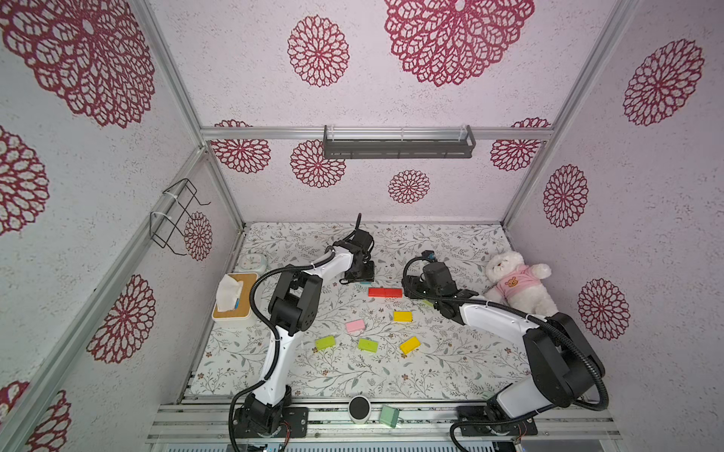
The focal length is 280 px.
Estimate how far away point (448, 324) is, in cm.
94.3
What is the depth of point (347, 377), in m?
0.835
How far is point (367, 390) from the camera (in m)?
0.811
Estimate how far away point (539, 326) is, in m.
0.487
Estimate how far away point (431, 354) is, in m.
0.881
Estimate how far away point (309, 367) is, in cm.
85.4
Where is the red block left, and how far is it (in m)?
(377, 292), 1.009 m
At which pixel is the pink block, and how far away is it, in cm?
(359, 324), 93.3 cm
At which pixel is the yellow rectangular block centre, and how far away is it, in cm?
(398, 316), 96.5 cm
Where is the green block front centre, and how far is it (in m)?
(364, 344), 0.894 m
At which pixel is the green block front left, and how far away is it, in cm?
(329, 341), 90.4 cm
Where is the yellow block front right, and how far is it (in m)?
(410, 344), 0.892 m
